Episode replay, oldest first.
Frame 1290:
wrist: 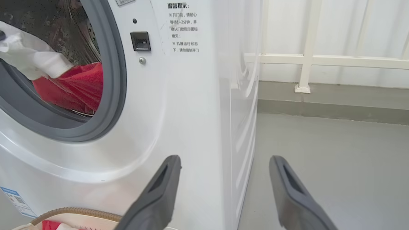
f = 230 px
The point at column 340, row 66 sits 118.1 cm from the camera.
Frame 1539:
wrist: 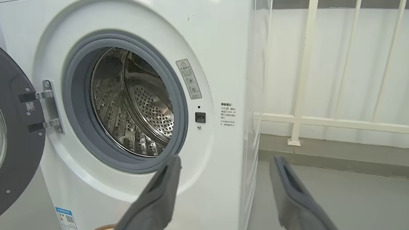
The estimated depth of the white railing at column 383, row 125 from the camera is 118.3 cm.
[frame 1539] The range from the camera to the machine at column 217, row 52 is 43.0 cm.
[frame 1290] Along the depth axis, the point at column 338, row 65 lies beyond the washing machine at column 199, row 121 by 78.0 cm.
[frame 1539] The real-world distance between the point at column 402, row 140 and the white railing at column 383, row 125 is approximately 25.9 cm.
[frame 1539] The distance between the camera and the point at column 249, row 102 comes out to 47.1 cm.
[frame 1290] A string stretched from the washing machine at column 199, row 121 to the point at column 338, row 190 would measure 58.6 cm.
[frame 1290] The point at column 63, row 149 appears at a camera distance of 43.9 cm.
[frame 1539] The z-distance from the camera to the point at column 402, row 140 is 127.9 cm.
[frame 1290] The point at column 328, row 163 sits 75.5 cm from the camera.
